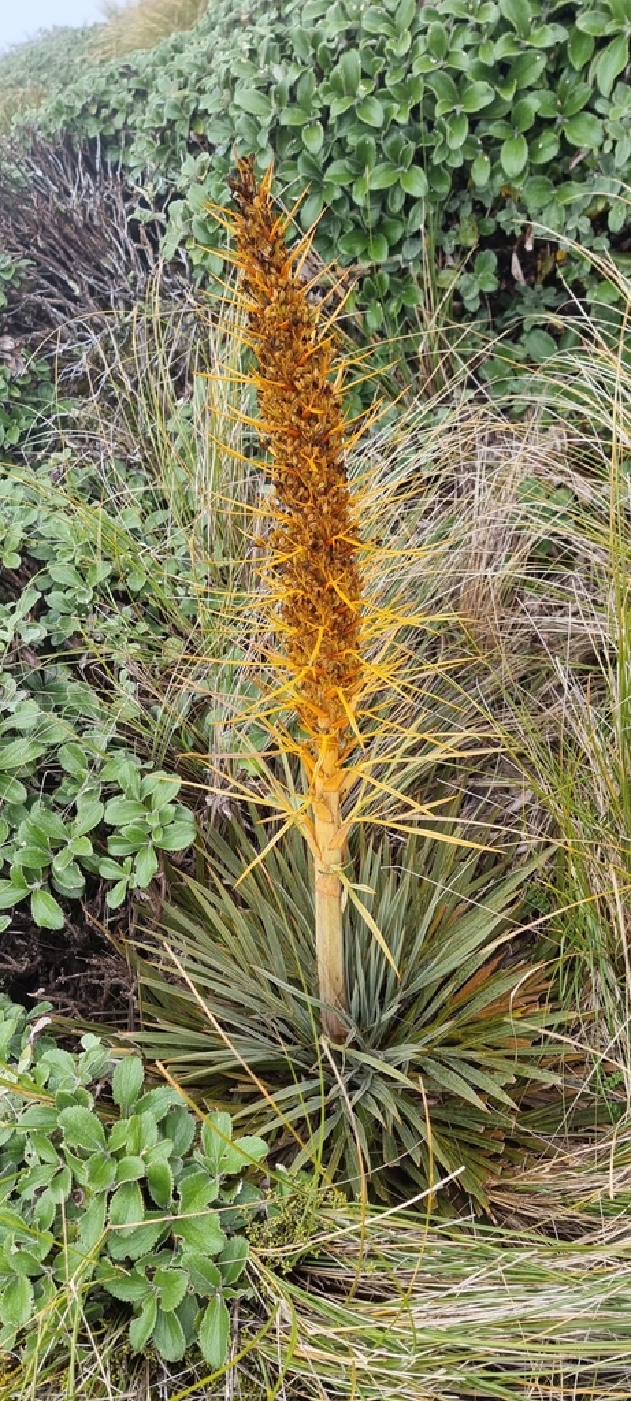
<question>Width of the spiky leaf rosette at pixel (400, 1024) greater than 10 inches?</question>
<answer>yes</answer>
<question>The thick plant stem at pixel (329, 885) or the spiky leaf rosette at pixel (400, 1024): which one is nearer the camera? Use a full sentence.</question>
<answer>From the camera's viewpoint, the closer of the thick plant stem at pixel (329, 885) and the spiky leaf rosette at pixel (400, 1024) is the thick plant stem.</answer>
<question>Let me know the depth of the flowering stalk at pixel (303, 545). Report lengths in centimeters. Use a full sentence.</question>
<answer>Measured from the camera, the flowering stalk at pixel (303, 545) is 95.4 centimeters away.</answer>
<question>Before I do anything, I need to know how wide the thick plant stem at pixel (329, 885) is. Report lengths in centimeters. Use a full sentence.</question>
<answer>To fit around the thick plant stem at pixel (329, 885), the fingers should spread 3.1 centimeters.</answer>
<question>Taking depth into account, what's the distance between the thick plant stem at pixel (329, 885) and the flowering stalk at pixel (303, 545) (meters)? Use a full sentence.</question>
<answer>The 3D distance between the thick plant stem at pixel (329, 885) and the flowering stalk at pixel (303, 545) comes to 0.428 meters.</answer>
